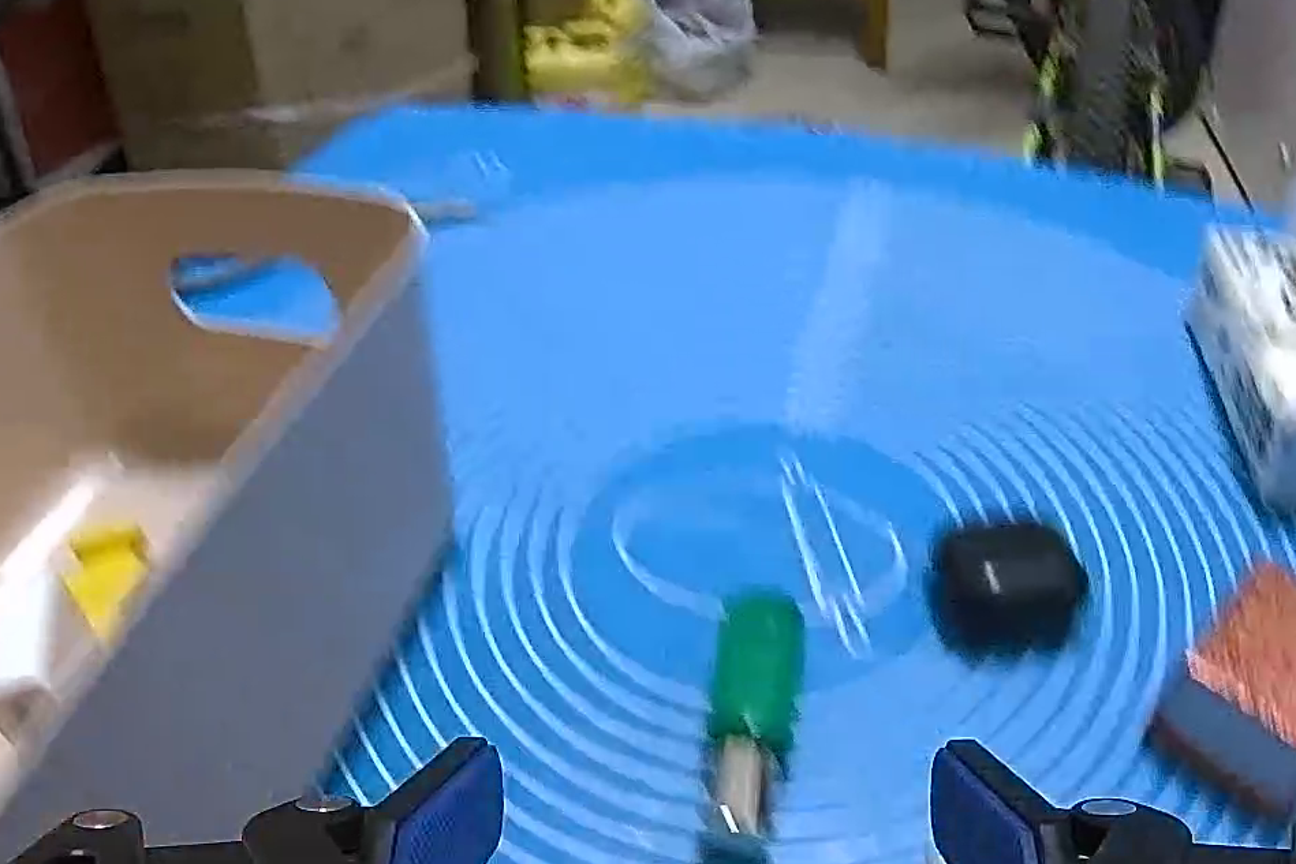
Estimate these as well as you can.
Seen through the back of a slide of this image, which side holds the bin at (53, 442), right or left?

right

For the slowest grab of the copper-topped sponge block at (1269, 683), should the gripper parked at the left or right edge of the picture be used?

left

